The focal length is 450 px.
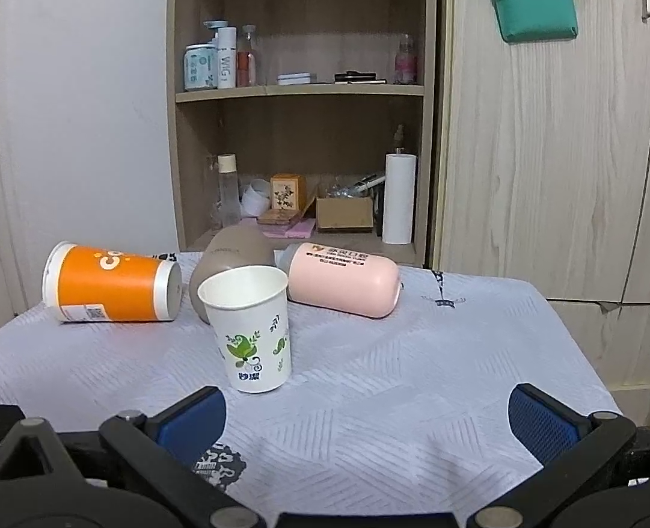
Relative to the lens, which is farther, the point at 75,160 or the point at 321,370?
the point at 75,160

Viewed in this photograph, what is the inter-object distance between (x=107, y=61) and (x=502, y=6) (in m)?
1.098

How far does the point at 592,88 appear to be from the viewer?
62.1 cm

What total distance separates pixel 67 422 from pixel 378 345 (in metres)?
0.274

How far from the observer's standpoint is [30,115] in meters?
1.206

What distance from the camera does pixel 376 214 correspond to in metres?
0.963

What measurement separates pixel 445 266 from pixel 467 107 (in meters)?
0.281

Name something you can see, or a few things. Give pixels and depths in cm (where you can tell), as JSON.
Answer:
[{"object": "tan cup", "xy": [225, 258]}, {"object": "orange cup", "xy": [111, 283], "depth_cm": 40.9}, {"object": "pink cup", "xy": [343, 279], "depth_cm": 43.4}]

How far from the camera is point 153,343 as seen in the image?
15.60 inches

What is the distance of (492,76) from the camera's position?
64.8cm

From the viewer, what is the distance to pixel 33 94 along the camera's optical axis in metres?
1.180

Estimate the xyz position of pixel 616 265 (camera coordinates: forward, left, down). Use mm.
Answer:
(726, -553, -4)

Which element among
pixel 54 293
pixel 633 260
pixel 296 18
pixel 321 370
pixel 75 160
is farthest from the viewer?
pixel 75 160

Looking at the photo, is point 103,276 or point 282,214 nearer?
point 103,276

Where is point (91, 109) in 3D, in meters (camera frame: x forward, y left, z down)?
(1.192, 0.729, -0.480)

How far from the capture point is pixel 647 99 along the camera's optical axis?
60.5 centimetres

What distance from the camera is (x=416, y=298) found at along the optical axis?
484 millimetres

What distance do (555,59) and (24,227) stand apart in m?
1.660
